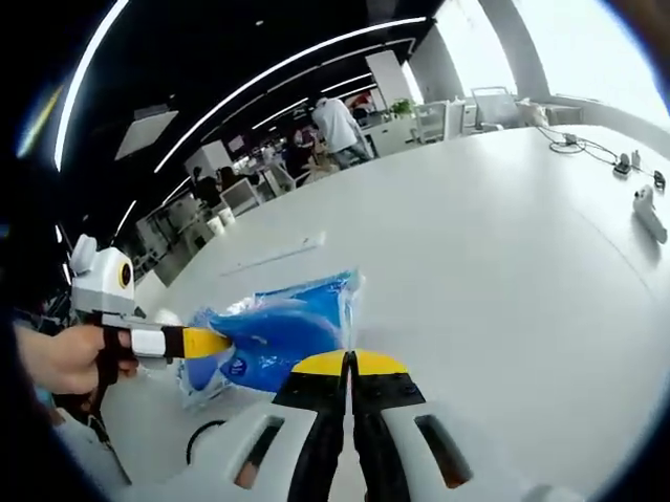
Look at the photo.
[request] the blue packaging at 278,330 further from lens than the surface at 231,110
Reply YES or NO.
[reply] NO
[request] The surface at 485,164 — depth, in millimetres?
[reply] approximately 424 millimetres
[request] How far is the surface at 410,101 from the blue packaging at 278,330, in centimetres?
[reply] approximately 352.9 centimetres
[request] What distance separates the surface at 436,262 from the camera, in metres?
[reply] approximately 0.249 metres
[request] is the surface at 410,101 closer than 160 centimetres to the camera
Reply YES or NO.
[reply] NO
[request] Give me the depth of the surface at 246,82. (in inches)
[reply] approximately 112.3 inches
